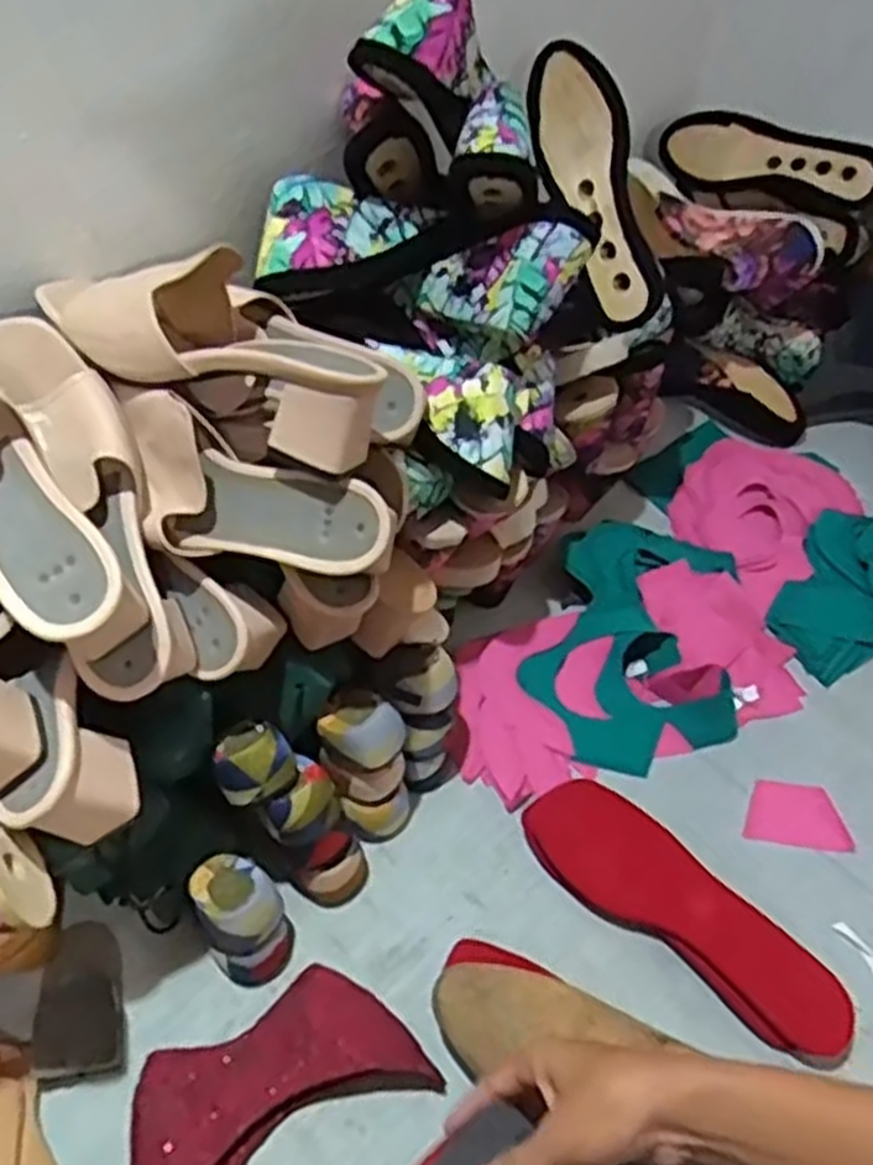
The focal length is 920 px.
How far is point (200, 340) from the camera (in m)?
0.522
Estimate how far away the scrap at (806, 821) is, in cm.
73.1
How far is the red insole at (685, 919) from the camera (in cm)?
65.7
